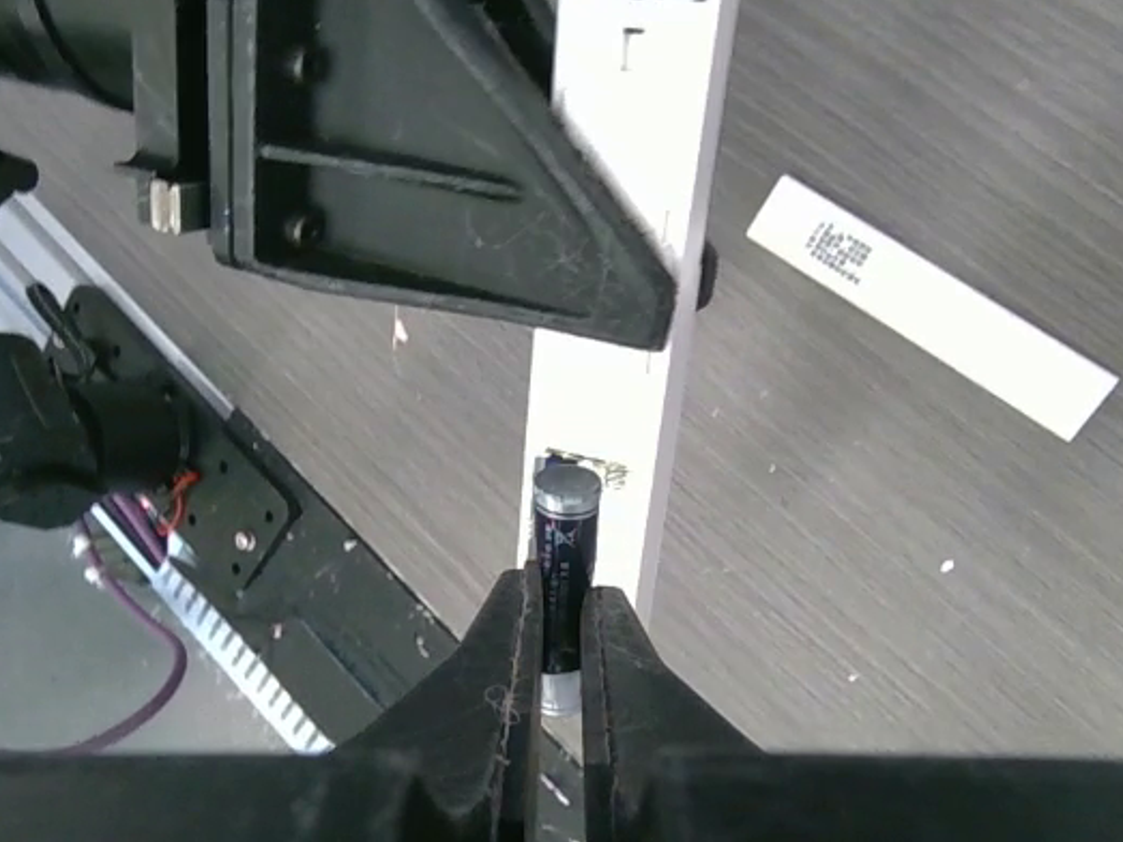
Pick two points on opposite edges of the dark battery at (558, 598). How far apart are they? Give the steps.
Actual size ≈ 3.8 cm
Edges: (548, 711), (570, 465)
Apparent size = √((570 - 548)² + (711 - 465)²) = 247 px
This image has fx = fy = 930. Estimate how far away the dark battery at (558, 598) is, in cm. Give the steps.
Distance = focal length × actual size / apparent size = 930 × 3.8 / 247 = 14.3 cm
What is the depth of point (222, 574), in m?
0.521
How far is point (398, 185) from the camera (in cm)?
17.8
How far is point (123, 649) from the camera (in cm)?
56.8
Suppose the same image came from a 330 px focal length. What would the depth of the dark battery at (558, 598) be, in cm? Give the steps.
Distance = focal length × actual size / apparent size = 330 × 3.8 / 247 = 5.1 cm
